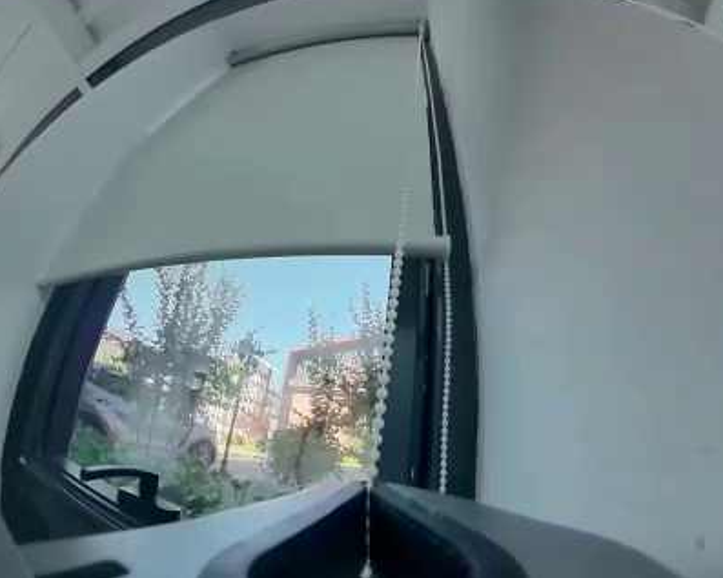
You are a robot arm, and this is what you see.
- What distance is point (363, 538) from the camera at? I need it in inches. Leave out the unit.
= 3.0
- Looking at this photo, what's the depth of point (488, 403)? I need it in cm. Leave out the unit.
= 18.1
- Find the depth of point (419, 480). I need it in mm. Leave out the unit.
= 197
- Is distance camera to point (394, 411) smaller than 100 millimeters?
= No.
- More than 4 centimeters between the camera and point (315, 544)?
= Yes.
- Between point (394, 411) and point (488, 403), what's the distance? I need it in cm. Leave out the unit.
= 8.9
